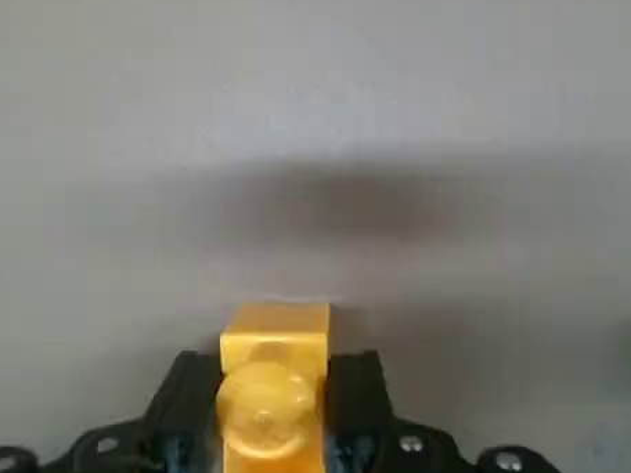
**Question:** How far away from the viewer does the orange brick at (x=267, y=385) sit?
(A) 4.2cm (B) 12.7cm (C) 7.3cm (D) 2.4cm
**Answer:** (B) 12.7cm

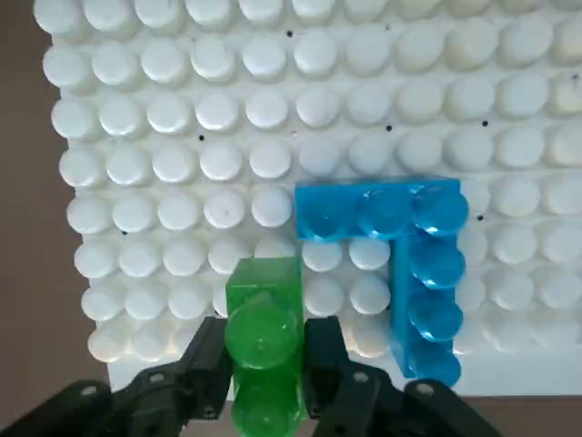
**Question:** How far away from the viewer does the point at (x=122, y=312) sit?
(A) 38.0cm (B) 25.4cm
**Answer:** (B) 25.4cm

